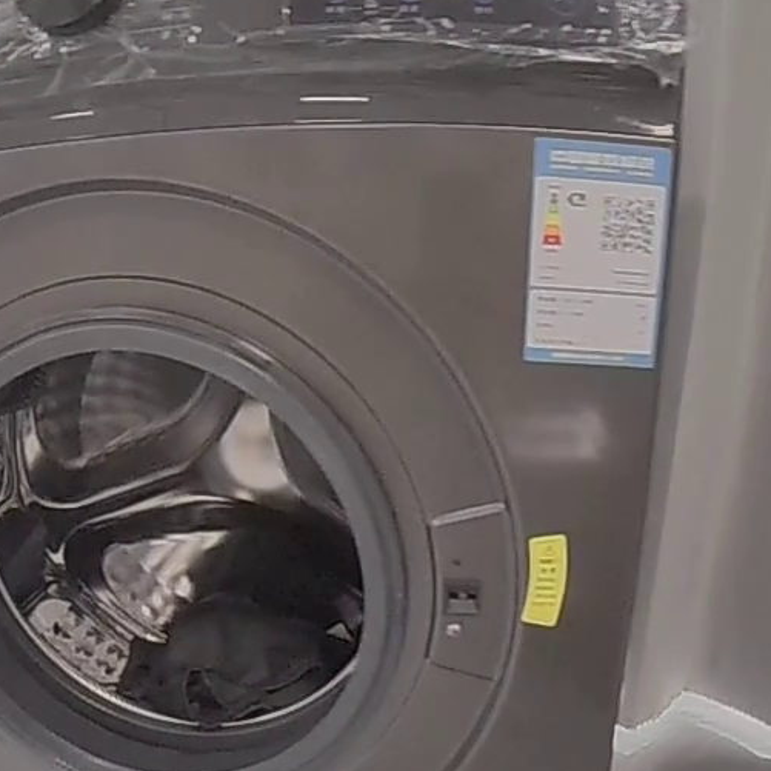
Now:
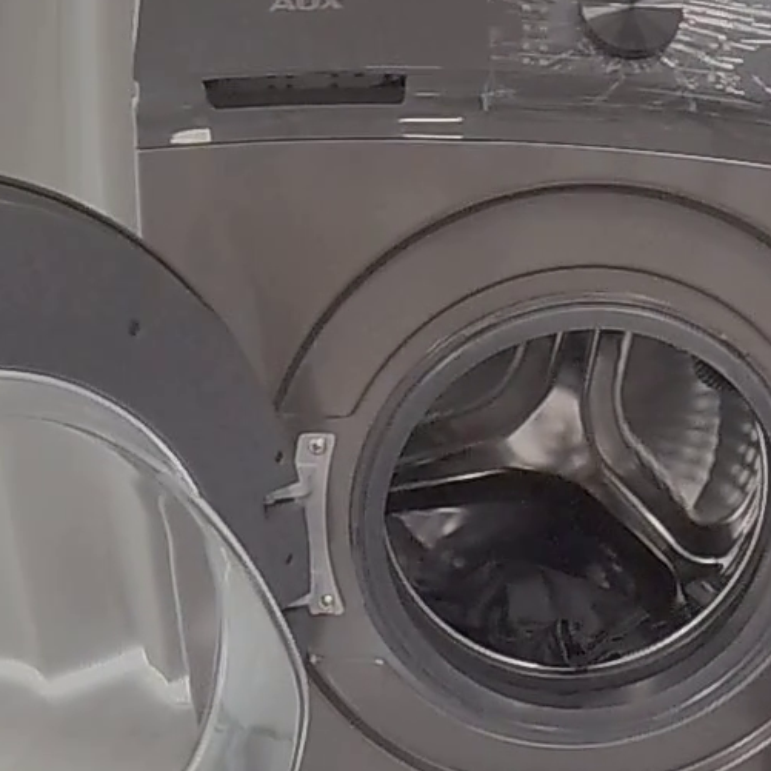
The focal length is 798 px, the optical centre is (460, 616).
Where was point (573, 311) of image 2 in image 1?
[69, 332]
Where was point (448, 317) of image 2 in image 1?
out of view
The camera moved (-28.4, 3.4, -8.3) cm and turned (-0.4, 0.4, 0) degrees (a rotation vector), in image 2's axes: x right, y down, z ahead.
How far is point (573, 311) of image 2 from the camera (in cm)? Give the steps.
Match in image 1: (69, 332)
Lens distortion: too large to triangulate
Estimated depth ≈ 47.1 cm
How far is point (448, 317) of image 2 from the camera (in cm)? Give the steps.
Match in image 1: out of view, so can't triangulate
Estimated depth ≈ 48.0 cm
